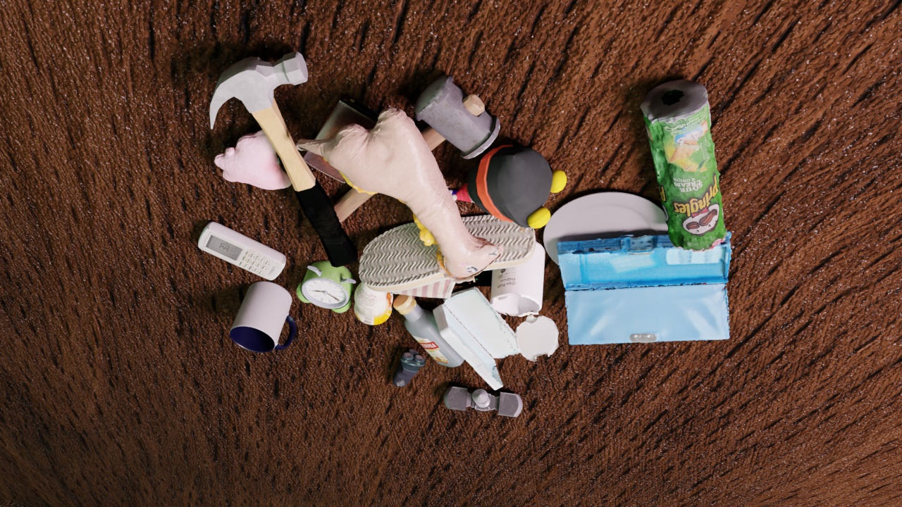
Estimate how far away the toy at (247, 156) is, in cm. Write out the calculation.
Edges: (244, 135), (275, 190)
Real size across the line of sight ≈ 8.6 cm
Size in pixels = √((275 - 244)² + (190 - 135)²) = 63 px
Focal length ≈ 650 px
Distance = focal length × real size / size in pixels = 650 × 8.6 / 63 = 88.7 cm
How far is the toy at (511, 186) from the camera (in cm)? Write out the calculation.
Edges: (469, 175), (550, 215)
Real size across the line of sight ≈ 11.5 cm
Size in pixels = √((550 - 469)² + (215 - 175)²) = 90 px
Distance = focal length × real size / size in pixels = 650 × 11.5 / 90 = 83.1 cm
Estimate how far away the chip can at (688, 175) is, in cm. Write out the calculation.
Edges: (670, 80), (700, 249)
Real size across the line of sight ≈ 20.6 cm
Size in pixels = √((700 - 670)² + (249 - 80)²) = 172 px
Distance = focal length × real size / size in pixels = 650 × 20.6 / 172 = 77.8 cm
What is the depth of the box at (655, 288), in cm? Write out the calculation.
Edges: (563, 284), (727, 280)
Real size across the line of sight ≈ 23.6 cm
Size in pixels = √((727 - 563)² + (284 - 280)²) = 164 px
Distance = focal length × real size / size in pixels = 650 × 23.6 / 164 = 93.5 cm
